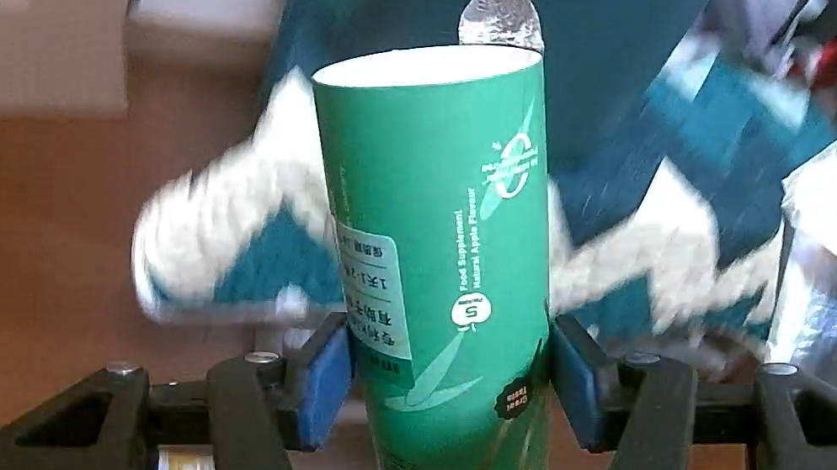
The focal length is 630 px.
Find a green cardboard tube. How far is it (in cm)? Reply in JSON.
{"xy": [439, 240], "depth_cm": 10.1}
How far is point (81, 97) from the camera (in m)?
0.789
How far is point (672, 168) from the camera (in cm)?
49.0
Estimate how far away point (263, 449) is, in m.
0.072
